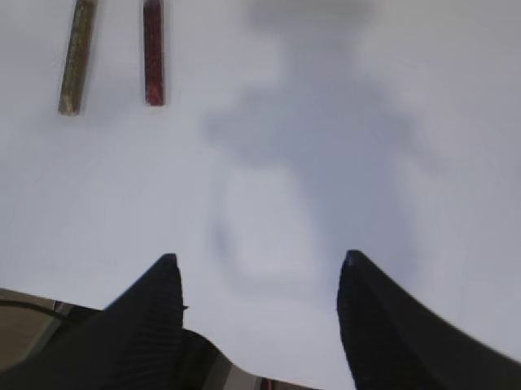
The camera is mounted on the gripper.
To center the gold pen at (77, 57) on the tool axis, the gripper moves 14 cm to the left and 3 cm up.
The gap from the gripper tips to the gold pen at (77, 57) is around 28 cm.
